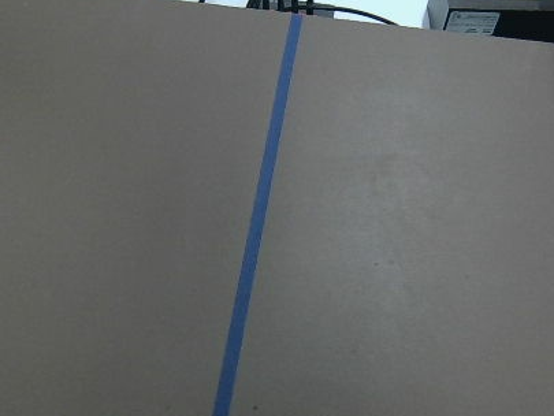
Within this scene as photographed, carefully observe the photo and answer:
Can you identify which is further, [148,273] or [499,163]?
[499,163]

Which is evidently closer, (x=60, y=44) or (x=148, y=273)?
(x=148, y=273)

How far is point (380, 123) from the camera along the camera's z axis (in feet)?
1.655

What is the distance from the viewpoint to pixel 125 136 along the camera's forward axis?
49.9 cm

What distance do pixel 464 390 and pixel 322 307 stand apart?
0.109m

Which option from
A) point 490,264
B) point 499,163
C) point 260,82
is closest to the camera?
point 490,264

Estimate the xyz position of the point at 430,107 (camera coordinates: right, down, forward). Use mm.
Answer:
(125, -82, 512)

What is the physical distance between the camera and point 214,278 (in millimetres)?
440

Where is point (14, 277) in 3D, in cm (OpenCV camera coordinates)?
(-17.6, 4.7, 44.2)

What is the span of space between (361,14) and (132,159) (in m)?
0.339

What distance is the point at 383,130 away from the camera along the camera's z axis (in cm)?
50.1

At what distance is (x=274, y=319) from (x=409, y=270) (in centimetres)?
10.2

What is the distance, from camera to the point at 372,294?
0.432 metres

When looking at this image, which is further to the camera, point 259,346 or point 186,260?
point 186,260

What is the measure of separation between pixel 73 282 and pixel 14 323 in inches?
1.73

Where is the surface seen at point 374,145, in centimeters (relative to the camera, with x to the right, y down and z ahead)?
(7.6, -4.9, 49.4)

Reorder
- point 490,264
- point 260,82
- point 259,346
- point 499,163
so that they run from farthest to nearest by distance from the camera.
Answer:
point 260,82
point 499,163
point 490,264
point 259,346

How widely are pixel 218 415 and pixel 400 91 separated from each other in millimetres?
294

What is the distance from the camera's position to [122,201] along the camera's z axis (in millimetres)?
471

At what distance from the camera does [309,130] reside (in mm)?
501

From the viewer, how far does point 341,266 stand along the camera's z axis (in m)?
0.443

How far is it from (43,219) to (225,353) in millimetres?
164

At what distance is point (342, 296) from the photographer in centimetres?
43.2
